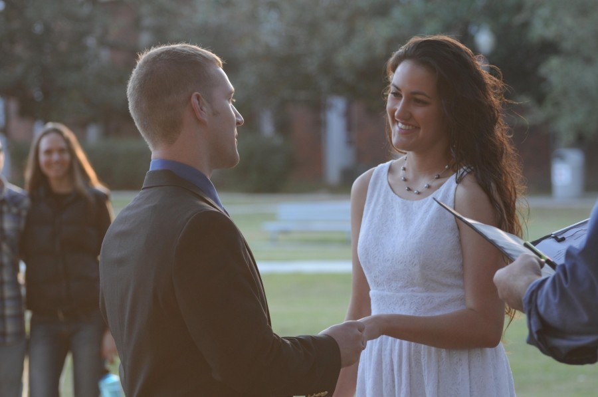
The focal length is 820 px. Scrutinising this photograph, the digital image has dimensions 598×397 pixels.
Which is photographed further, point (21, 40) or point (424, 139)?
point (21, 40)

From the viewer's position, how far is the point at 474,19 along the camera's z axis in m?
26.4

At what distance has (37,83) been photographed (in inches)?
1342

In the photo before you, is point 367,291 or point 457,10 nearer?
point 367,291

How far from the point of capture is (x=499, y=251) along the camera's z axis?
2818 mm

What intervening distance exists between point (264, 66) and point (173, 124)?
1128 inches

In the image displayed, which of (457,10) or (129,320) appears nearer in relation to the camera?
(129,320)

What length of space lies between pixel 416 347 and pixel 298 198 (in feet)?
88.2

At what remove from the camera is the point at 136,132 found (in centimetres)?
3997

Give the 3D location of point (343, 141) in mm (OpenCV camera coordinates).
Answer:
(1928, -2465, 35812)

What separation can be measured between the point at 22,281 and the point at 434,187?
11.4ft

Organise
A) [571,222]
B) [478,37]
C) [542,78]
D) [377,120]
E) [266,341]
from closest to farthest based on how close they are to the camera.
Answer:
1. [266,341]
2. [571,222]
3. [478,37]
4. [542,78]
5. [377,120]

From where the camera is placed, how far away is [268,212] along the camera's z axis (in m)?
24.7

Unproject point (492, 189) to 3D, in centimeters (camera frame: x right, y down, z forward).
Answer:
(68, -3, 289)

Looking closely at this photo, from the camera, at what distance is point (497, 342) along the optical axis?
9.32ft

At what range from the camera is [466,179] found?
9.61ft

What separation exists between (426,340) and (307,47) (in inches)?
1096

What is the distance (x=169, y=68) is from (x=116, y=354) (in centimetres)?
404

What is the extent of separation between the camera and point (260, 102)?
3197 centimetres

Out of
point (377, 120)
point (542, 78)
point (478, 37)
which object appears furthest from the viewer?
point (377, 120)

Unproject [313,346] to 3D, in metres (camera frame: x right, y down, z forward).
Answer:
(0.04, 0.42, 2.34)

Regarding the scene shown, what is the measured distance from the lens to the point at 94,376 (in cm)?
531

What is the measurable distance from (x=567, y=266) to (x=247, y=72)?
29.6m
